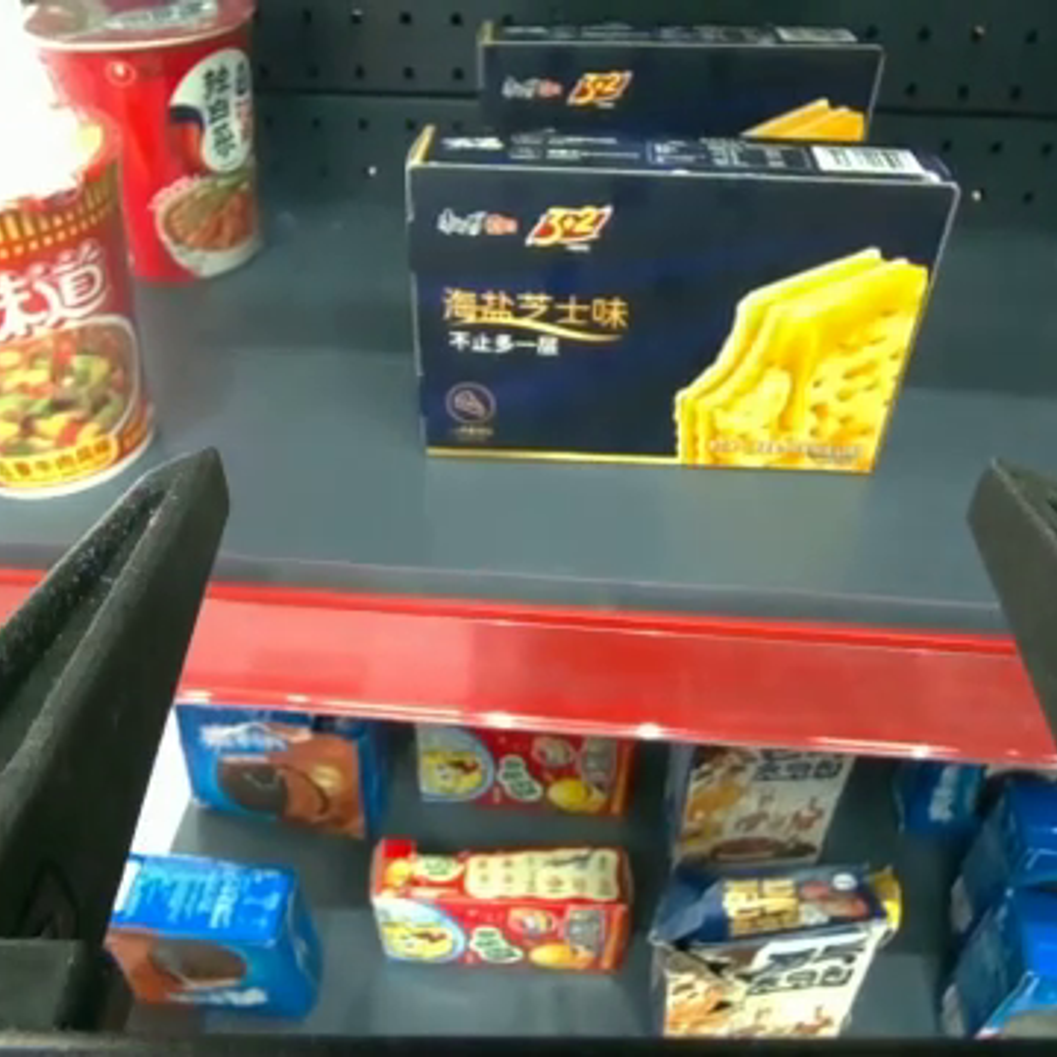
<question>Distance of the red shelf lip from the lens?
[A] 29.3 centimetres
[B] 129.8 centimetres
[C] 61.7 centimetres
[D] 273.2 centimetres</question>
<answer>A</answer>
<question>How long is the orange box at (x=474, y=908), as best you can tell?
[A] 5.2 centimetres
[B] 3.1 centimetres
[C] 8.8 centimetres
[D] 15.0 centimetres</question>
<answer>D</answer>
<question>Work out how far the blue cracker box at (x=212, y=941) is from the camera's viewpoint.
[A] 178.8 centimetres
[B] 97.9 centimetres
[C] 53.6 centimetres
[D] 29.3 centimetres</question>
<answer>C</answer>
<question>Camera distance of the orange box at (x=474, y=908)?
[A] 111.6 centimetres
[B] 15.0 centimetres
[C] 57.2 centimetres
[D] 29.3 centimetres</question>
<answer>C</answer>
